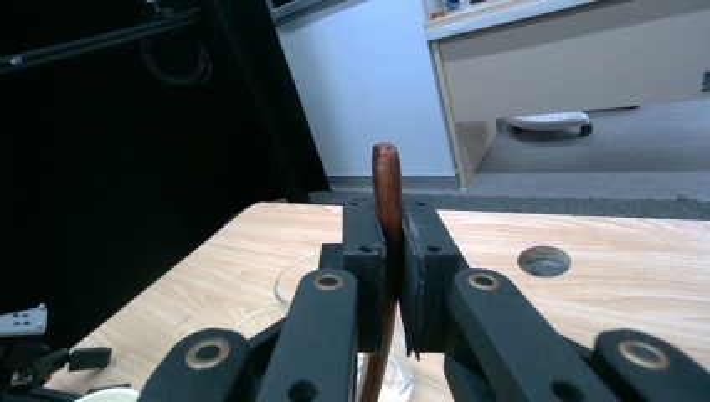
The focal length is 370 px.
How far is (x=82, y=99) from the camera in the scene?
3.859 ft

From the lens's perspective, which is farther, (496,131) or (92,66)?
(496,131)

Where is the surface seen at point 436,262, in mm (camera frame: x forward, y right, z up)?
(74, 17, -13)

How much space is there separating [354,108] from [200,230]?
882 mm

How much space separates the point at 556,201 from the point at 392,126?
0.748 m

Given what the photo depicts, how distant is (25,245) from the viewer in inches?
42.54

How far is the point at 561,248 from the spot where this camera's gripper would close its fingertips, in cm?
34.9

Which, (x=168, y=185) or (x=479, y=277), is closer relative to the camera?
(x=479, y=277)

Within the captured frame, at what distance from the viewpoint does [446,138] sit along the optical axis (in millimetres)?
1583

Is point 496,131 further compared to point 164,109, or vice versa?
point 496,131

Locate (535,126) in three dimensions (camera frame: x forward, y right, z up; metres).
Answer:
(1.800, 0.901, 0.369)

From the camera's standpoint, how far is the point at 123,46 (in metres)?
1.264

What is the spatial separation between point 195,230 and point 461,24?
4.322 feet

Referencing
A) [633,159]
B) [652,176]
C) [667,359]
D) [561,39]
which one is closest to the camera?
[667,359]

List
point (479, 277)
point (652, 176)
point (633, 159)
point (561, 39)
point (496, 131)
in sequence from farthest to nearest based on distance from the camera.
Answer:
point (496, 131)
point (633, 159)
point (652, 176)
point (561, 39)
point (479, 277)

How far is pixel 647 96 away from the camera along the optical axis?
1161 millimetres

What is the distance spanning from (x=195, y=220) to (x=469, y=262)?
137.3 centimetres

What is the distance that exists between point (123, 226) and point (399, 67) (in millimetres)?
1222

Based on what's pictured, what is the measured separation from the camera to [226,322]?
0.452 meters

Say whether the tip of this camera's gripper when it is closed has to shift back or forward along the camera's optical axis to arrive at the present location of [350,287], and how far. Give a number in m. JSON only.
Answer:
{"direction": "back", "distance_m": 0.045}

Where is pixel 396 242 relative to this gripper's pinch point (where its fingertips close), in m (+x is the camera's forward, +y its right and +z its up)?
(-0.023, 0.002, -0.004)

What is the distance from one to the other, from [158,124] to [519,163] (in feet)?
5.084

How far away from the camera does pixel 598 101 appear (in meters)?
1.238

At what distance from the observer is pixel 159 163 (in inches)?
54.64

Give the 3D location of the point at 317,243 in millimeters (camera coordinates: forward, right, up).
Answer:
(544, -54, -64)

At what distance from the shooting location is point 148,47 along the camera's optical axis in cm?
133.3

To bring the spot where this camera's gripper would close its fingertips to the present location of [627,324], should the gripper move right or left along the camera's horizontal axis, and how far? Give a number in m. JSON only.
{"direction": "right", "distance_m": 0.213}
